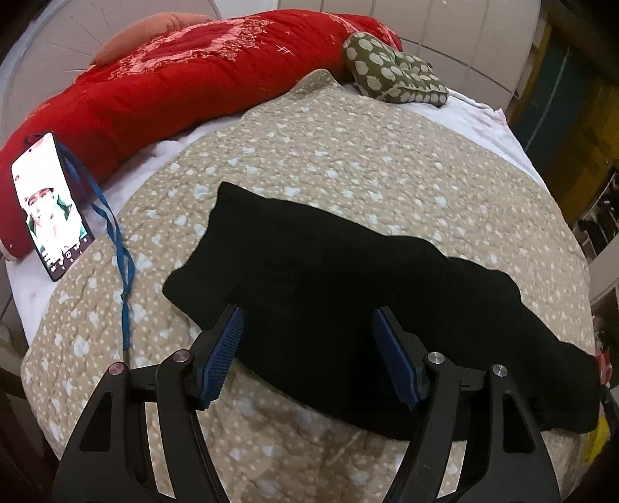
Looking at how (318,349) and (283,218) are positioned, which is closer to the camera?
(318,349)

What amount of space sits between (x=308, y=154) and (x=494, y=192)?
331 millimetres

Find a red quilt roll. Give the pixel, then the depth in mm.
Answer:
[173, 85], 229 mm

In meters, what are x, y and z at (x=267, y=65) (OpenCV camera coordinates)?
(-0.071, -0.341, 0.332)

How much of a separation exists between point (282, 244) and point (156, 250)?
0.394 ft

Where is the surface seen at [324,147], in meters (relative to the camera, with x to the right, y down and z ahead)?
(0.024, -0.143, 0.303)

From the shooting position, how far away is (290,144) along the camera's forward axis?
0.30 meters

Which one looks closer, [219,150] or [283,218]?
[283,218]

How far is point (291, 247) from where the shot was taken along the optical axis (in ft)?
0.52

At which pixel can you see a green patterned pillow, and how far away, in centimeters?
[391, 73], 42.7 centimeters

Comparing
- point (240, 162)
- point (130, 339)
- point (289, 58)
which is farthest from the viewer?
point (289, 58)

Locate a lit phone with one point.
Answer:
[49,204]

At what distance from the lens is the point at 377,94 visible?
18.80 inches

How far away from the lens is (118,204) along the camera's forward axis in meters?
0.22

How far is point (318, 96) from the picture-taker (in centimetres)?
43.3

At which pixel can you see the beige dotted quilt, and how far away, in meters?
(348, 161), 0.290 meters

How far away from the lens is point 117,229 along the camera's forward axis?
17.8cm

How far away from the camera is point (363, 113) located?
400mm

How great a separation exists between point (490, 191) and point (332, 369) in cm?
39.7

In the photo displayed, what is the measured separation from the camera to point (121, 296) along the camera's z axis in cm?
14.5

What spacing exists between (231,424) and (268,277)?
102mm

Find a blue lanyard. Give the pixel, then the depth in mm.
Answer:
[120, 250], 168 mm
